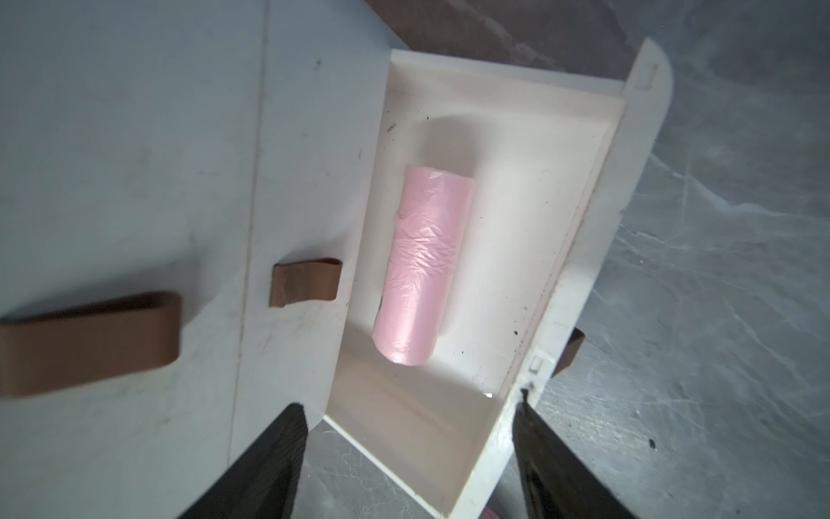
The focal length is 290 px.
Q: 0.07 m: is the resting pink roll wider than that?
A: no
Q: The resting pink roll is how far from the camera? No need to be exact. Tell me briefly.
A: Roughly 0.18 m.
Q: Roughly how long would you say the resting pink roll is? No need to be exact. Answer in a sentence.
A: It's about 0.13 m long.
